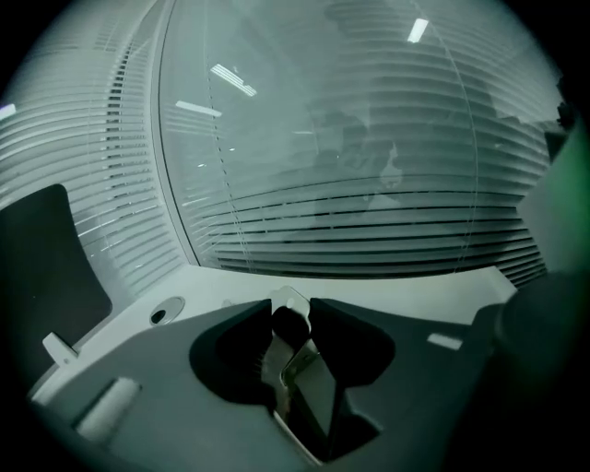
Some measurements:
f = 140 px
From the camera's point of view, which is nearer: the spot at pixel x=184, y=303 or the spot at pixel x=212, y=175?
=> the spot at pixel x=184, y=303
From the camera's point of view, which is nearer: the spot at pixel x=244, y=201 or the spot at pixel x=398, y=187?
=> the spot at pixel x=398, y=187
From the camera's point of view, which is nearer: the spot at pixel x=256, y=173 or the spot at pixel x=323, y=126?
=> the spot at pixel x=323, y=126
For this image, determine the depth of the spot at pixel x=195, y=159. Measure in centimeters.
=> 22.3 cm
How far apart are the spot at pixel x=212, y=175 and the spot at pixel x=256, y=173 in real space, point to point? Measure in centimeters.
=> 9.9 cm
